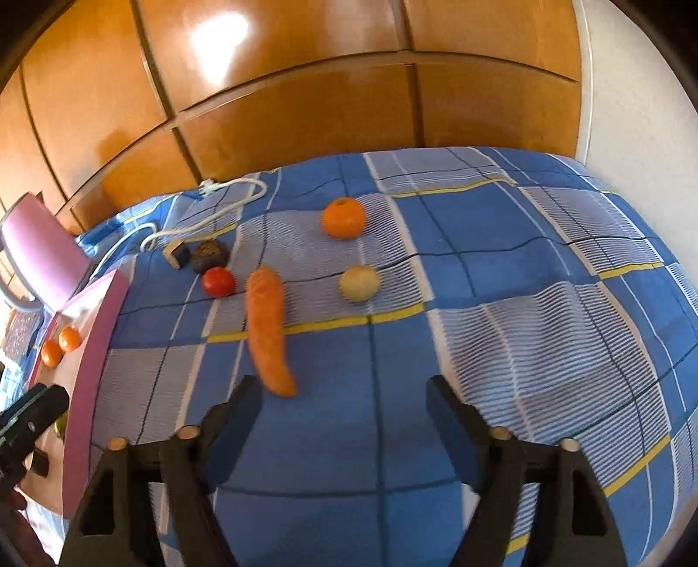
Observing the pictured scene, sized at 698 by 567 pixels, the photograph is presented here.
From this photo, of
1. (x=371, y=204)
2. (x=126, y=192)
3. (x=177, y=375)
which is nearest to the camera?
(x=177, y=375)

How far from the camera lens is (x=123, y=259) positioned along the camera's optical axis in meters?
0.29

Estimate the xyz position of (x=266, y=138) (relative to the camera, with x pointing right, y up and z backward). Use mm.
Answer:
(-124, 268, -360)

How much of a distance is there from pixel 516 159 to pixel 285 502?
47.7 cm

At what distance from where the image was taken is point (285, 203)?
29.1 cm

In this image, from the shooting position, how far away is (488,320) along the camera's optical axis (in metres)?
0.15

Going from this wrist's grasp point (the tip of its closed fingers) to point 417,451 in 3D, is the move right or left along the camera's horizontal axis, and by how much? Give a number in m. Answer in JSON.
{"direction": "right", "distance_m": 0.034}

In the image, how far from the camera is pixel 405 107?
0.33 m

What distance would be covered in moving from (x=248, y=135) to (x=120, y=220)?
0.33 metres

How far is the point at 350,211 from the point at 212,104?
0.33 metres

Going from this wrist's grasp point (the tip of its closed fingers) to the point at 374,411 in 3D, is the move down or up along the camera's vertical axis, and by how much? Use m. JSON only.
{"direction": "down", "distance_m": 0.020}

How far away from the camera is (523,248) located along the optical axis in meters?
0.19

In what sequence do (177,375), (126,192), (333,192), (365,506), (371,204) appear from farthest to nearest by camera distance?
(126,192) > (333,192) > (371,204) > (177,375) > (365,506)

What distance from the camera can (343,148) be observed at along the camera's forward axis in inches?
15.18

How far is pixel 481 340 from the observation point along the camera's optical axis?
0.14 metres

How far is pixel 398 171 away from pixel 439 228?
0.13 meters

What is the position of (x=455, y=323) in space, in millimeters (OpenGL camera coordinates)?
(71, -12, -159)

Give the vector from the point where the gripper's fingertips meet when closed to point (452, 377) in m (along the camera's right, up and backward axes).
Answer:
(0.059, -0.003, -0.007)

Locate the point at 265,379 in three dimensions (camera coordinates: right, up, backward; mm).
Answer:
(-46, -44, -151)

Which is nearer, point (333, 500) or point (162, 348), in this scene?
point (333, 500)

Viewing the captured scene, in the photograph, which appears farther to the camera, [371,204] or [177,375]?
[371,204]

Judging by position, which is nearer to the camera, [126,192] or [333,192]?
[333,192]

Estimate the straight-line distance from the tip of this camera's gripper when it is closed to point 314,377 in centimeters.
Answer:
3.3

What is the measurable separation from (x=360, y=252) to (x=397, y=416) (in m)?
0.14

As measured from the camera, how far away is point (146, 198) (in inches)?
15.68

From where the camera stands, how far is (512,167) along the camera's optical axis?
0.931 ft

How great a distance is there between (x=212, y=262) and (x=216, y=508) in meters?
0.21
